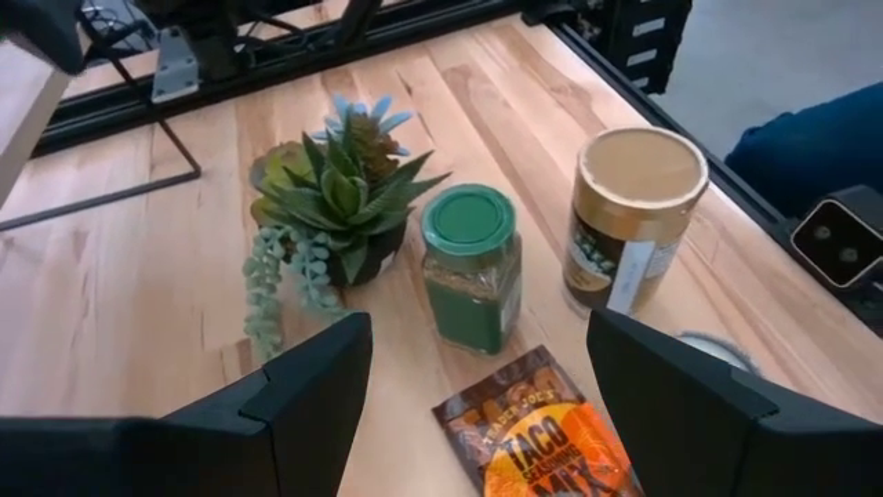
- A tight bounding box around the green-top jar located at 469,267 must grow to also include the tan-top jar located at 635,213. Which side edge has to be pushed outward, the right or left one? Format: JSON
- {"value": "right"}
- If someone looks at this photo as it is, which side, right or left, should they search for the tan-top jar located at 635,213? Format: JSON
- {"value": "right"}
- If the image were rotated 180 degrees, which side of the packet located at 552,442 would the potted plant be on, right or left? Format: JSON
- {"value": "right"}
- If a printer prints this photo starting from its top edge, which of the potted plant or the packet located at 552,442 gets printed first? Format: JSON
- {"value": "the potted plant"}
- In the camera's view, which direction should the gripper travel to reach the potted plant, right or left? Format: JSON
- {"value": "left"}
